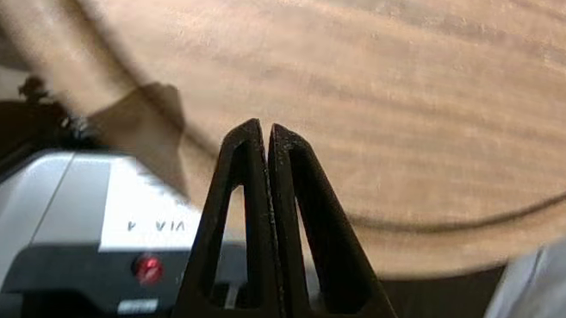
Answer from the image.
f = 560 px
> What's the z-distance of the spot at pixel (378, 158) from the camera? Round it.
roughly 20cm
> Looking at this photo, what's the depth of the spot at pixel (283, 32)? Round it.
roughly 18cm
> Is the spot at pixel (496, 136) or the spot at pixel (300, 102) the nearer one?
the spot at pixel (300, 102)
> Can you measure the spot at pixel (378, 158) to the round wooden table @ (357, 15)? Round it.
roughly 5cm
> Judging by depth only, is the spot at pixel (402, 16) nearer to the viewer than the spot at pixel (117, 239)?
yes
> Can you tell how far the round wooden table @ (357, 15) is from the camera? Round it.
roughly 19cm
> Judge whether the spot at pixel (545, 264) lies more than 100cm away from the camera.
no
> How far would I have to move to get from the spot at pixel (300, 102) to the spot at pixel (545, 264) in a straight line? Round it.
roughly 49cm
